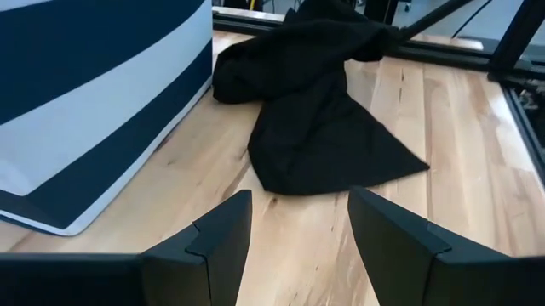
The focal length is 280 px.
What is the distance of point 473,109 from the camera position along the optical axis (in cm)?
48.7

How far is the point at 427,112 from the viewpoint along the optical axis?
479 mm

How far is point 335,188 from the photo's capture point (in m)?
0.349

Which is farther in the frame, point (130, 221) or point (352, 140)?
point (352, 140)

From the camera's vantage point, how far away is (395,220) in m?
0.075

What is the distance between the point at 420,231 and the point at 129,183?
361 mm

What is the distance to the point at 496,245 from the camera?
0.300 metres

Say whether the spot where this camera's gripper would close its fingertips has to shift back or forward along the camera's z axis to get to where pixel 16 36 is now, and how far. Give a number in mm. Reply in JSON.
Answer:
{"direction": "forward", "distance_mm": 60}

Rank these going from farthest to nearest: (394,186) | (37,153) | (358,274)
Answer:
(394,186), (358,274), (37,153)

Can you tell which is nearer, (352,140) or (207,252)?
(207,252)

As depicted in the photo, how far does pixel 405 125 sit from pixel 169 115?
370mm

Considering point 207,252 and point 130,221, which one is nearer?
point 207,252

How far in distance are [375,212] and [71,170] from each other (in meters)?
0.275

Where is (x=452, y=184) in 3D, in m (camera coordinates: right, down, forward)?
(0.235, 0.038, 0.362)

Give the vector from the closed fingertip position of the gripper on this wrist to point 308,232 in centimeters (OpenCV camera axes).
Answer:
(2.8, 6.7, 19.9)

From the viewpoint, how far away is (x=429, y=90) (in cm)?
53.2

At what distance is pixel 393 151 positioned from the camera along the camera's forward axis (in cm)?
39.7

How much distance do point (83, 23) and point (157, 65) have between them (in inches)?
4.28

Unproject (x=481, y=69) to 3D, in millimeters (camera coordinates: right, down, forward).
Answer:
(443, -186, 585)

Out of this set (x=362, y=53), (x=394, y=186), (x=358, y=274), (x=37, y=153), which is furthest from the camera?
(x=362, y=53)

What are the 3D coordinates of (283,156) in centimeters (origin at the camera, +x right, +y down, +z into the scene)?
(1.1, 0.1, 37.4)

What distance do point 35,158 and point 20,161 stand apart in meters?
0.010

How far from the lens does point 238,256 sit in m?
0.087

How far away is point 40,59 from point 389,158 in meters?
0.386

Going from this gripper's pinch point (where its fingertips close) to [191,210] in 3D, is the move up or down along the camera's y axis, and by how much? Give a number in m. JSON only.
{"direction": "down", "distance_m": 0.046}

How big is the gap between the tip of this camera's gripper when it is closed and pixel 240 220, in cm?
3.1

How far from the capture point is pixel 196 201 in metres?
0.335
